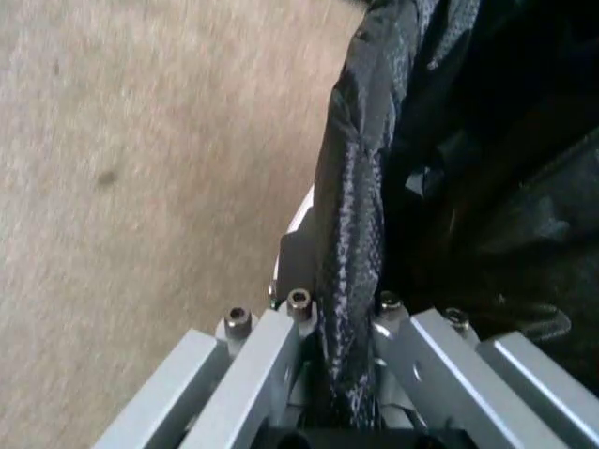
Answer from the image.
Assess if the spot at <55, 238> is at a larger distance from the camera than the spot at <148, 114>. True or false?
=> False.
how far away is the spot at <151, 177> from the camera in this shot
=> The estimated depth of the spot at <151, 177> from the camera is 34.5 centimetres.
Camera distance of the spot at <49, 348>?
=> In this image, the depth of the spot at <49, 348> is roughly 28.4 centimetres.
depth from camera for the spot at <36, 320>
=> In this image, the depth of the spot at <36, 320> is roughly 28.3 centimetres.
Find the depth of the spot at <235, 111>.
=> The spot at <235, 111> lies at roughly 39.9 centimetres from the camera.
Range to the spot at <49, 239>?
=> From the lens, the spot at <49, 239> is about 29.6 centimetres away.
